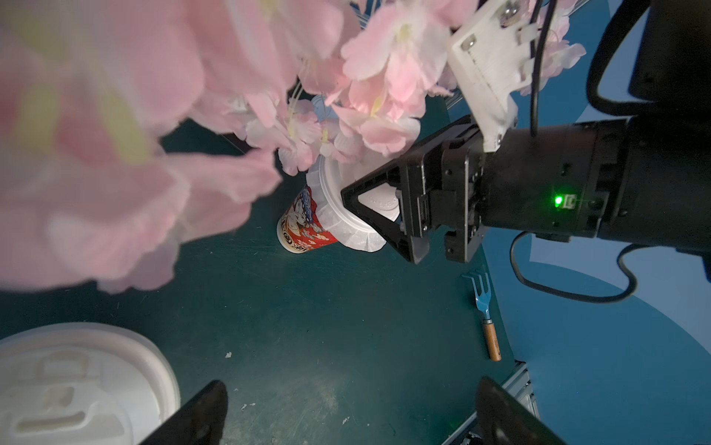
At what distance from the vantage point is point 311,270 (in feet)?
1.201

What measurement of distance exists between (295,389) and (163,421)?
0.744ft

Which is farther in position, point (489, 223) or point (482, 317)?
point (482, 317)

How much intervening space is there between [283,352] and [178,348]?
0.116 meters

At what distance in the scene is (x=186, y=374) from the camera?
0.870 ft

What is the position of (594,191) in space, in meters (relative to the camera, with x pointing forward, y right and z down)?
(0.113, 0.111, -0.020)

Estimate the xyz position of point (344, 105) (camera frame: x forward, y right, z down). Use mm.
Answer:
(115, -3, -57)

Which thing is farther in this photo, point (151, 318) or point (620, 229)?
point (151, 318)

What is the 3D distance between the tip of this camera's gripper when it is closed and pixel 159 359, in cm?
11.0

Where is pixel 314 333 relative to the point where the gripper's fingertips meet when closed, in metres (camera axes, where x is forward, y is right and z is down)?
(0.257, -0.052, 0.076)

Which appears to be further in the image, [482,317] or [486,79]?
[482,317]

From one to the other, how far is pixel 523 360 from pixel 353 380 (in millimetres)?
515

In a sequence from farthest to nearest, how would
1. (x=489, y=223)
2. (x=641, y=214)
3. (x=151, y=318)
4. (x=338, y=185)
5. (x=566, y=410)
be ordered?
(x=566, y=410) → (x=151, y=318) → (x=338, y=185) → (x=489, y=223) → (x=641, y=214)

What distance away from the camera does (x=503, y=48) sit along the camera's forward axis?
0.366 ft

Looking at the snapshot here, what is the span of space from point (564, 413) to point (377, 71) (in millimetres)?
820

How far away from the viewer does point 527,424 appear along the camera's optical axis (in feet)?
0.223

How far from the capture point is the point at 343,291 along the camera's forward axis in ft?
1.282

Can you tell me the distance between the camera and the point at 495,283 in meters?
0.658

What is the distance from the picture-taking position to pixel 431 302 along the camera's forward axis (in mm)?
498

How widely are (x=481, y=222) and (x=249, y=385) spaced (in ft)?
0.988

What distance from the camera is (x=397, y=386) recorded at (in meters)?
0.415

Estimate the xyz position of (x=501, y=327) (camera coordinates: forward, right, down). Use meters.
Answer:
(0.635, 0.383, 0.212)

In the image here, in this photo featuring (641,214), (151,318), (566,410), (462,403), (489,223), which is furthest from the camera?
(566,410)

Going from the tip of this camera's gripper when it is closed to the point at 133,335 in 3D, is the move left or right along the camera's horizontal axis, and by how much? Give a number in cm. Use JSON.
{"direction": "left", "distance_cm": 11.7}

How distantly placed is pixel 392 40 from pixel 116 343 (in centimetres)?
17.4

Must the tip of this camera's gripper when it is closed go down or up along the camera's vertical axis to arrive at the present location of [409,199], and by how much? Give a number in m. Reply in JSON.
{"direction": "up", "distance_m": 0.071}

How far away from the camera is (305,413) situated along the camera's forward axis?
326mm
